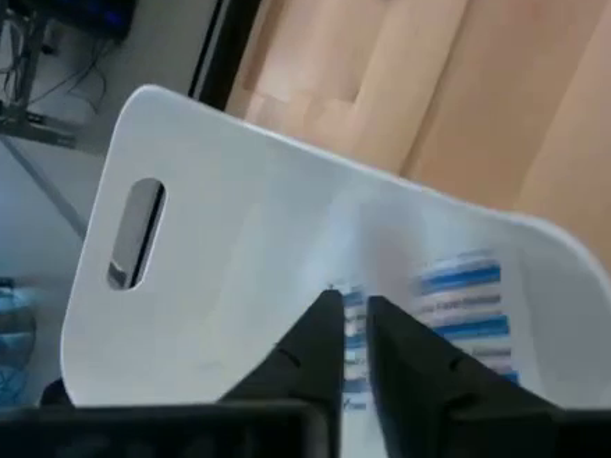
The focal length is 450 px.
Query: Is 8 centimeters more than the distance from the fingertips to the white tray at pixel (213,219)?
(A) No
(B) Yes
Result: (A)
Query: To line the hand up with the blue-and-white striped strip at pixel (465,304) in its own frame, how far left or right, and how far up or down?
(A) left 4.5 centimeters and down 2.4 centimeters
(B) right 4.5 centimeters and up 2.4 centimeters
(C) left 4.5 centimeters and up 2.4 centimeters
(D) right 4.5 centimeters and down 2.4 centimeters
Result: (D)
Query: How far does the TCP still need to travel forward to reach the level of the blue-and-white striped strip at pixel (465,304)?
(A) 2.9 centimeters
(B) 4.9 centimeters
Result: (B)
